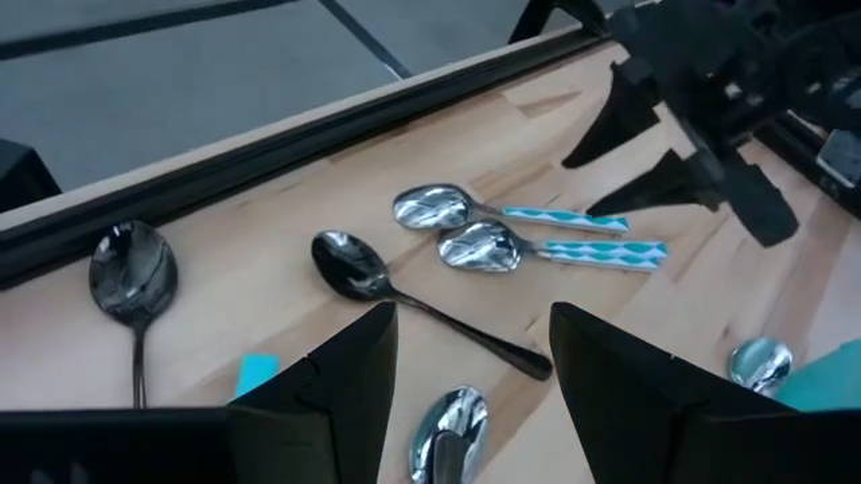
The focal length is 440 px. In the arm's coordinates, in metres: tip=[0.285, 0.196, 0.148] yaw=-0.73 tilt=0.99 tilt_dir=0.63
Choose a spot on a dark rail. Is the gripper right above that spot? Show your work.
Dark rail: at (269, 148)
Spot straight below the gripper: (368, 439)
Offset right in the image ≈ -0.085 m
Offset up in the image ≈ 0.170 m
Image right, in the arm's axes = (cos(yaw), sin(yaw)) = (cos(-0.73), sin(-0.73)) = (0.745, -0.667)
Image up, in the arm's axes = (-sin(yaw), cos(yaw)) = (0.667, 0.745)
Move = offset right × image right + offset up × image up = -0.085 × (0.745, -0.667) + 0.170 × (0.667, 0.745) = (0.050, 0.183) m
Goal = tip + move = (0.285, 0.196) + (0.050, 0.183) = (0.335, 0.379) m
Distance to move = √(0.050² + 0.183²) = 0.190 m
Lined up (within 0.02 m)? 0.190 ≥ 0.02, so no
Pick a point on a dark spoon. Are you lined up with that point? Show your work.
Dark spoon: at (370, 274)
Spot straight below the gripper: (368, 439)
Offset right in the image ≈ -0.010 m
Offset up in the image ≈ 0.089 m
Image right, in the arm's axes = (cos(yaw), sin(yaw)) = (cos(-0.73), sin(-0.73)) = (0.745, -0.667)
Image up, in the arm's axes = (-sin(yaw), cos(yaw)) = (0.667, 0.745)
Move = offset right × image right + offset up × image up = -0.010 × (0.745, -0.667) + 0.089 × (0.667, 0.745) = (0.052, 0.073) m
Goal = tip + move = (0.285, 0.196) + (0.052, 0.073) = (0.337, 0.269) m
Distance to move = √(0.052² + 0.073²) = 0.090 m
Lined up (within 0.02 m)? 0.090 ≥ 0.02, so no
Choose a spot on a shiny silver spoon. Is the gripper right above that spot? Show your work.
Shiny silver spoon: at (451, 429)
Spot straight below the gripper: (368, 439)
Offset right in the image ≈ 0.041 m
Offset up in the image ≈ 0.004 m
Image right, in the arm's axes = (cos(yaw), sin(yaw)) = (cos(-0.73), sin(-0.73)) = (0.745, -0.667)
Image up, in the arm's axes = (-sin(yaw), cos(yaw)) = (0.667, 0.745)
Move = offset right × image right + offset up × image up = 0.041 × (0.745, -0.667) + 0.004 × (0.667, 0.745) = (0.033, -0.024) m
Goal = tip + move = (0.285, 0.196) + (0.033, -0.024) = (0.318, 0.172) m
Distance to move = √(0.033² + (-0.024)²) = 0.041 m
Lined up (within 0.02 m)? 0.041 ≥ 0.02, so no
